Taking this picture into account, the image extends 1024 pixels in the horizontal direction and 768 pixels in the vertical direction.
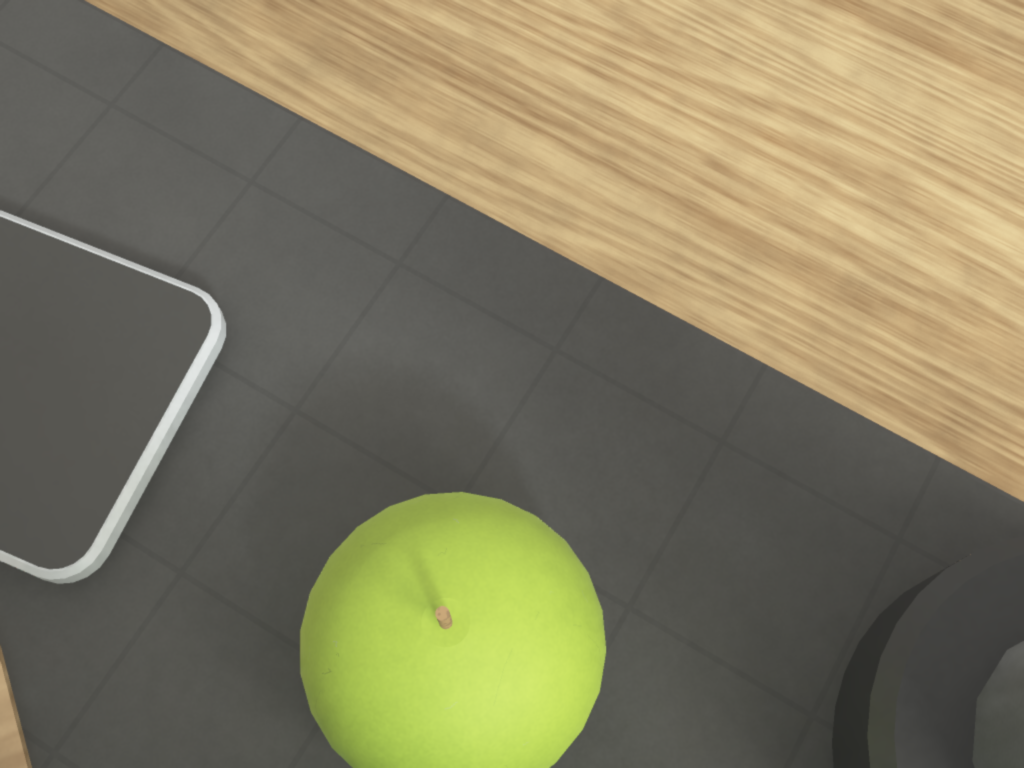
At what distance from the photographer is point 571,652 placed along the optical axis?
0.215m

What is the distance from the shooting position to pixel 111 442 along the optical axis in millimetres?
268

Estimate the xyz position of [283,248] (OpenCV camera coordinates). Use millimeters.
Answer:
(-60, -35, 298)

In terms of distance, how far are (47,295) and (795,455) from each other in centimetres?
18.7

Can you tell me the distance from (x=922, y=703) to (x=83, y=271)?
0.216 metres

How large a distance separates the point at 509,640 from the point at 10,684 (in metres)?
0.126

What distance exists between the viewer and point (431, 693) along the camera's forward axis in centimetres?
20.5

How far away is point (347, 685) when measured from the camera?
0.689 feet

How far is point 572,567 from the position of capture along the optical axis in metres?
0.225

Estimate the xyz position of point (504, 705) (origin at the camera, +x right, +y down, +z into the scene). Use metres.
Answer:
(-0.001, 0.058, 0.207)

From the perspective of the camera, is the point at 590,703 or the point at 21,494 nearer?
the point at 590,703

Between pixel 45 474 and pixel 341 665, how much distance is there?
99 mm

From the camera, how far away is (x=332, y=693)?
0.213m

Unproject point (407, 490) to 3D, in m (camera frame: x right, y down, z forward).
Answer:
(-0.025, 0.026, 0.275)

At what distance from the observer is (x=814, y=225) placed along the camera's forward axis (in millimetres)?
1056

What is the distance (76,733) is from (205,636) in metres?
0.034

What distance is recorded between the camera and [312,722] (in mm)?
256

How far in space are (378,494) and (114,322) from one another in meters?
0.077

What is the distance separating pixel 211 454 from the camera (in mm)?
278

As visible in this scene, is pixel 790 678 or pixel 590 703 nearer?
pixel 590 703
